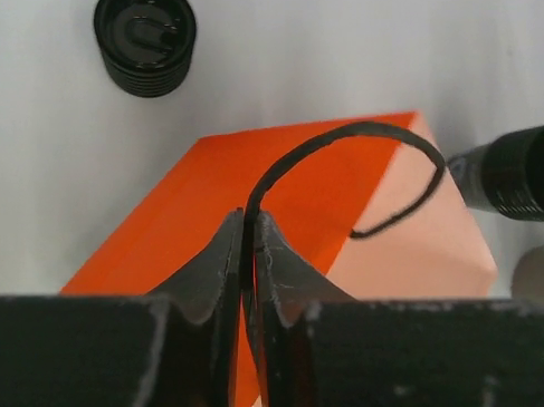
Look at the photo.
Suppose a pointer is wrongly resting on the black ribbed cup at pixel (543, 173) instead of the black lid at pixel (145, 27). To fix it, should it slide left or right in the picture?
Left.

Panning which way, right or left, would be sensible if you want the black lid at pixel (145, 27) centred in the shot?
Left.

